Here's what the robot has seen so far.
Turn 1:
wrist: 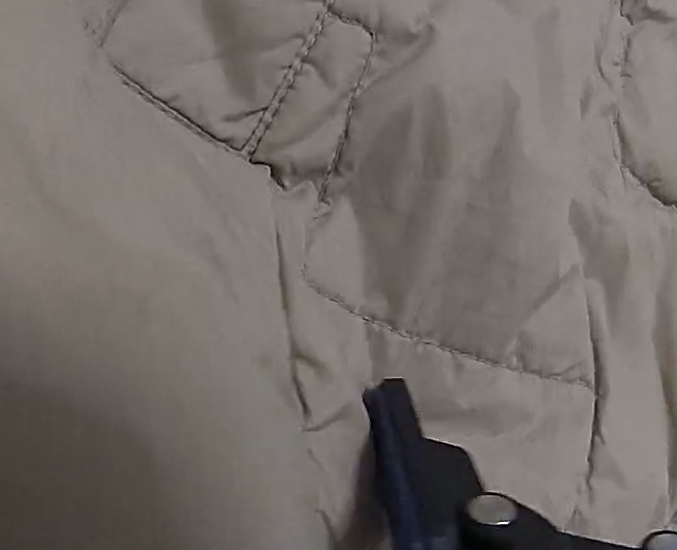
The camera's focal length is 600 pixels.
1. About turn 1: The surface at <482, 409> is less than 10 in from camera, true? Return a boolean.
True
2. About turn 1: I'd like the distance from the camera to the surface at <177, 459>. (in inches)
3.0 in
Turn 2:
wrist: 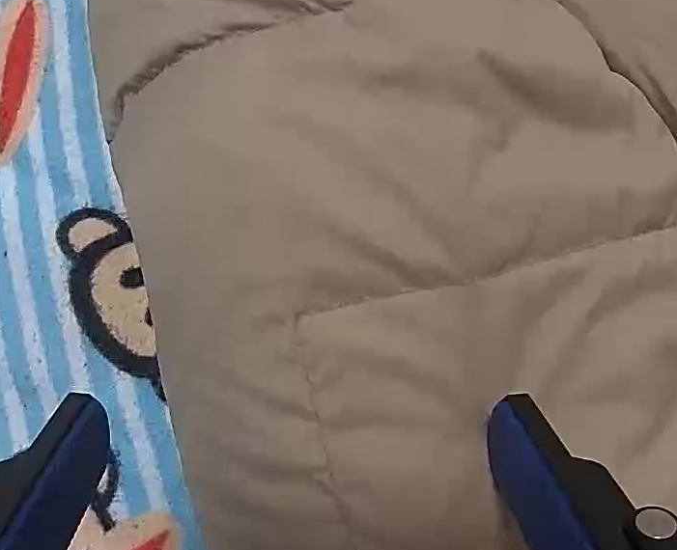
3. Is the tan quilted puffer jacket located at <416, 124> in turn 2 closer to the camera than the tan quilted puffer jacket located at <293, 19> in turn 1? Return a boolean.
False
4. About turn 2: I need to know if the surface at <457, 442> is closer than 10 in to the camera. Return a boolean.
True
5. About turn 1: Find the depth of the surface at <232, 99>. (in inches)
4.1 in
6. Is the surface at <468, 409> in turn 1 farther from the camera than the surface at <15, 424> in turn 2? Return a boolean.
False
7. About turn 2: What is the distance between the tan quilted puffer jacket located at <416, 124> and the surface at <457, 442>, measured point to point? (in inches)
2.8 in
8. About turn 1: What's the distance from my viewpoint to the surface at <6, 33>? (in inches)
3.0 in
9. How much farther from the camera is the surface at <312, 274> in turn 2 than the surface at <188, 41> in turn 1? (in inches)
1.0 in
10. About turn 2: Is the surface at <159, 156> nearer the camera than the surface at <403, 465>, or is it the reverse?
The surface at <403, 465>
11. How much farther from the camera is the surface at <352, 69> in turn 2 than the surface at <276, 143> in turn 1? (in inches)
1.1 in
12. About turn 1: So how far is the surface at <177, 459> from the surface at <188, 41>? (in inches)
2.8 in
